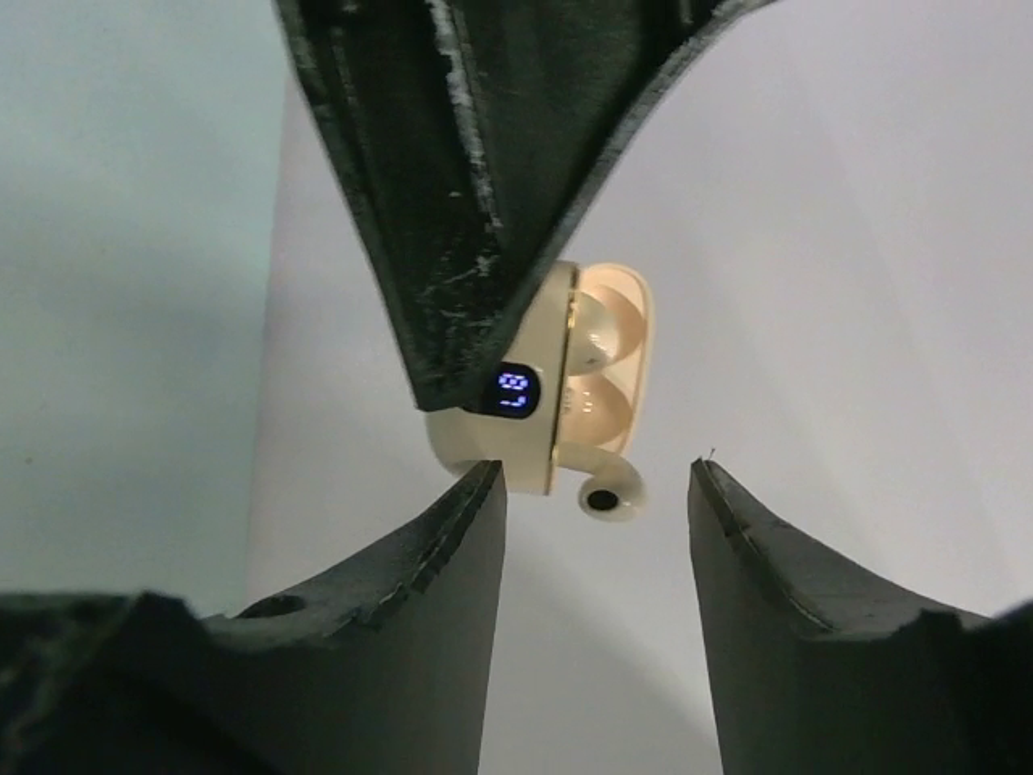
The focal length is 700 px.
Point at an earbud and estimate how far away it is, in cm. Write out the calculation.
Pixel: (615, 488)
Endpoints: (585, 444), (626, 521)
Size in pixels = sqrt((626 - 585)^2 + (521 - 444)^2) = 87 px
Actual size: about 2.0 cm
Depth = focal length * actual size / size in pixels = 700 * 2.0 / 87 = 16.1 cm
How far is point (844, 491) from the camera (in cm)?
65.0
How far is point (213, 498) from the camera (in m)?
0.595
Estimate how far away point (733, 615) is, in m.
0.103
